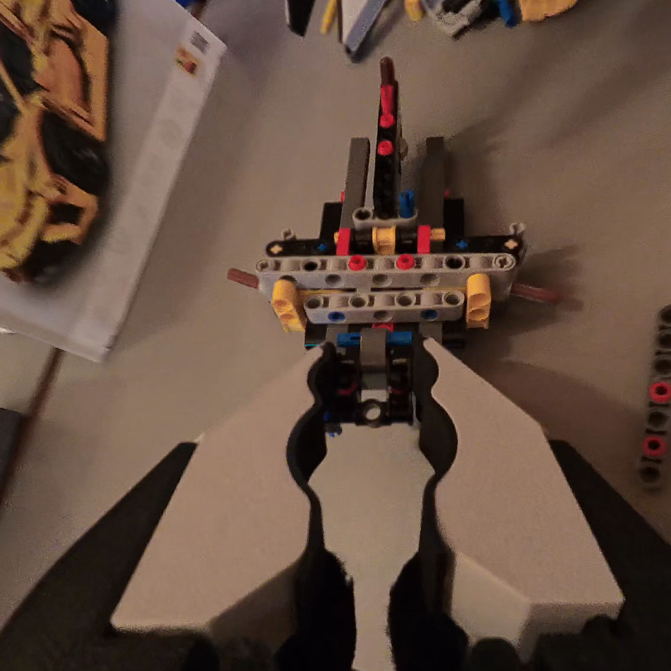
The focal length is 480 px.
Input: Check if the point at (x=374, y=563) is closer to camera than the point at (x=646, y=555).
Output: No.
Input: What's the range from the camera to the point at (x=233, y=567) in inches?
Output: 2.7in.
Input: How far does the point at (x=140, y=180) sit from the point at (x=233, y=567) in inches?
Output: 13.7in.
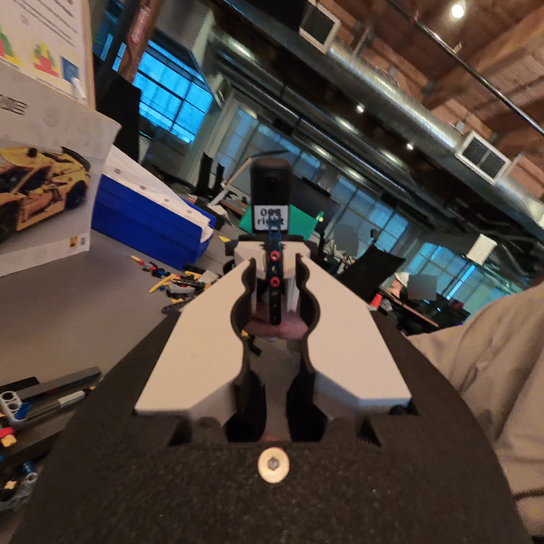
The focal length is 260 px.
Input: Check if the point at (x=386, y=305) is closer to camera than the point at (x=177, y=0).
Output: Yes.
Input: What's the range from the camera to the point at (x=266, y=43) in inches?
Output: 182.0in.
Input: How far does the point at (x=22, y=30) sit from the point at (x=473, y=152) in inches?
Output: 166.6in.
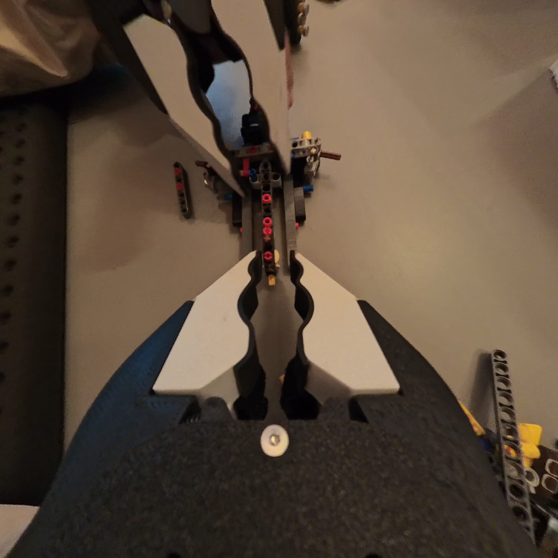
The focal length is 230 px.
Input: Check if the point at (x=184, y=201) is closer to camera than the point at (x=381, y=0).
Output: Yes.
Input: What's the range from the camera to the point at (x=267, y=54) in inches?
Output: 5.0in.
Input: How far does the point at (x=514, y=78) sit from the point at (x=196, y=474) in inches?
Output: 13.4in.
